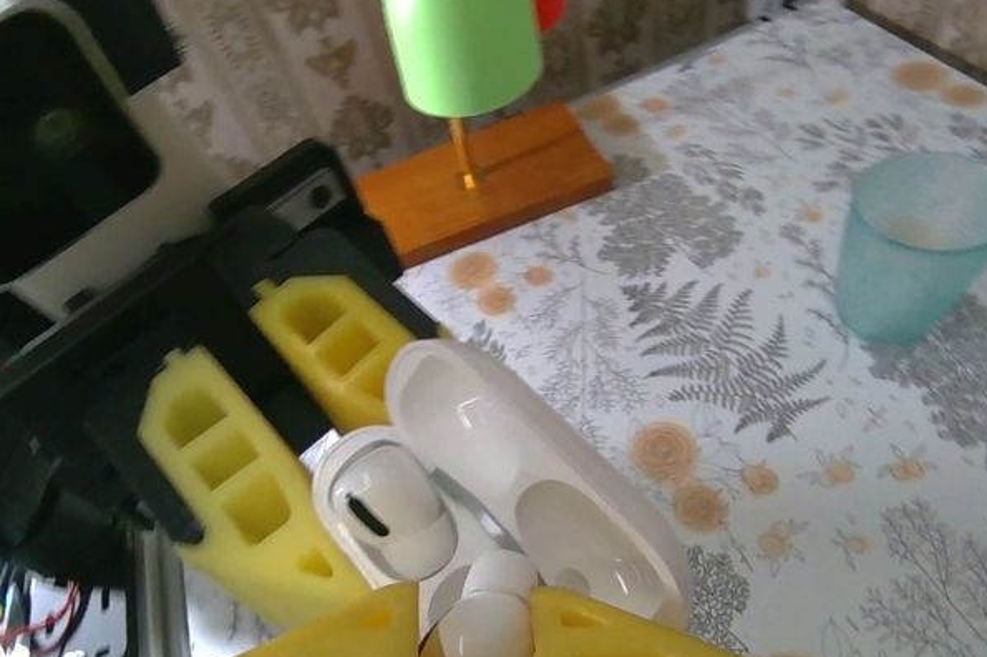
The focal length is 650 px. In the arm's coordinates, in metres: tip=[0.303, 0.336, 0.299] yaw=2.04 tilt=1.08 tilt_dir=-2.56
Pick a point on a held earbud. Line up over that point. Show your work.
Held earbud: pixel (490, 636)
Spot straight below the gripper: (475, 619)
Gap right in the image: about 0.003 m
Gap up in the image: about -0.005 m
Image right, in the arm's axes = (cos(yaw), sin(yaw)) = (cos(2.04), sin(2.04)) = (-0.452, 0.892)
Image up, in the arm's axes = (-sin(yaw), cos(yaw)) = (-0.892, -0.452)
Move = gap right * image right + gap up * image up = 0.003 * (-0.452, 0.892) + (-0.005) * (-0.892, -0.452) = (0.003, 0.005) m
Goal = tip + move = (0.303, 0.336) + (0.003, 0.005) = (0.306, 0.341) m
Length of the move = sqrt(0.003^2 + 0.005^2) = 0.006 m
Lined up to begin with (within 0.02 m)? 0.006 < 0.02, so yes
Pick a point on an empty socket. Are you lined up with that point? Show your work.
Empty socket: pixel (586, 540)
Spot straight below the gripper: (475, 619)
Gap right in the image: about 0.017 m
Gap up in the image: about 0.013 m
Image right, in the arm's axes = (cos(yaw), sin(yaw)) = (cos(2.04), sin(2.04)) = (-0.452, 0.892)
Image up, in the arm's axes = (-sin(yaw), cos(yaw)) = (-0.892, -0.452)
Move = gap right * image right + gap up * image up = 0.017 * (-0.452, 0.892) + 0.013 * (-0.892, -0.452) = (-0.019, 0.009) m
Goal = tip + move = (0.303, 0.336) + (-0.019, 0.009) = (0.284, 0.345) m
Length of the move = sqrt((-0.019)^2 + 0.009^2) = 0.021 m
Lined up (within 0.02 m)? 0.021 >= 0.02, so no
